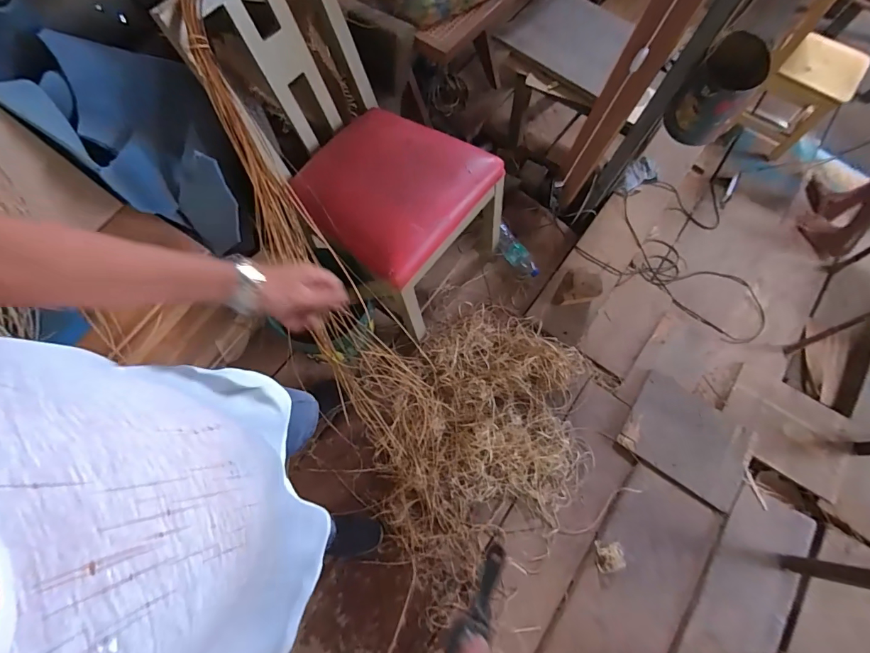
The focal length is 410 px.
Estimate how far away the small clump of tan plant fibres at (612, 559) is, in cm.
117.8
